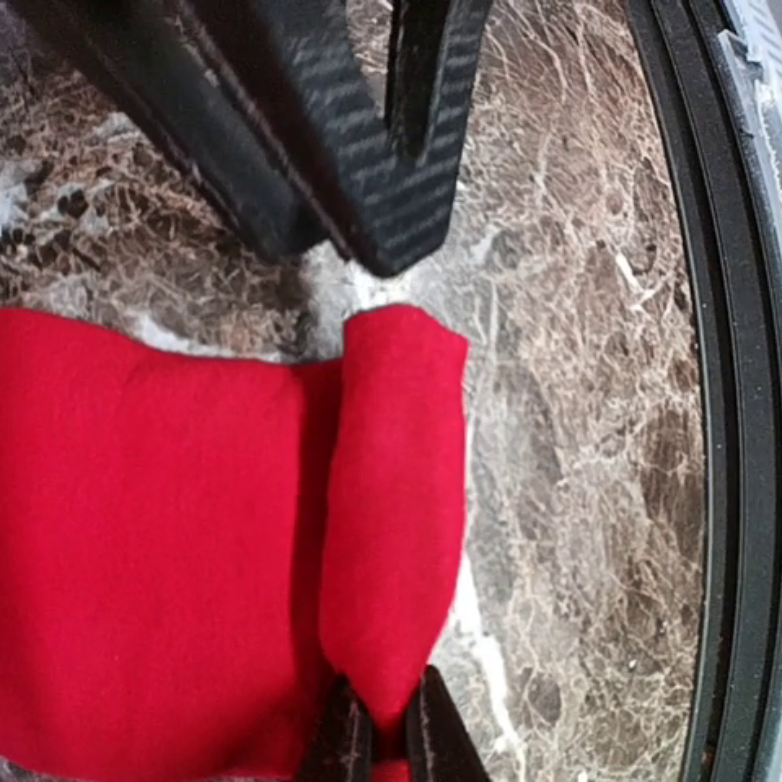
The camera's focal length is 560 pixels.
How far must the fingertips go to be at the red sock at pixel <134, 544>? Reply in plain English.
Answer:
The Euclidean distance from the gripper fingertips to the red sock at pixel <134, 544> is 50 mm.
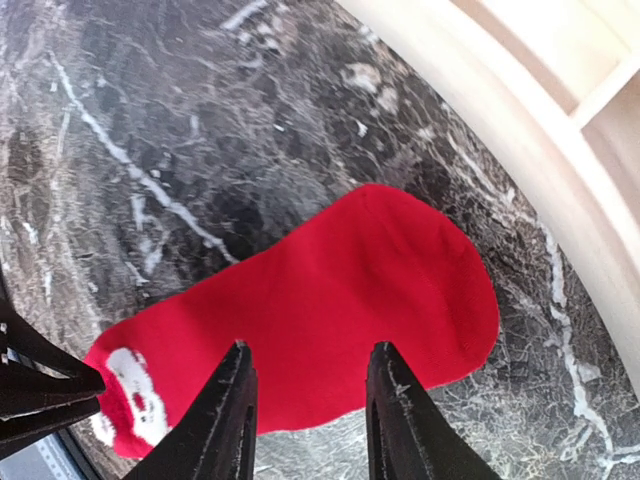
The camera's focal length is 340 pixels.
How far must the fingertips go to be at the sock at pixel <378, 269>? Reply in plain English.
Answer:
The Euclidean distance from the gripper fingertips to the sock at pixel <378, 269> is 53 mm.
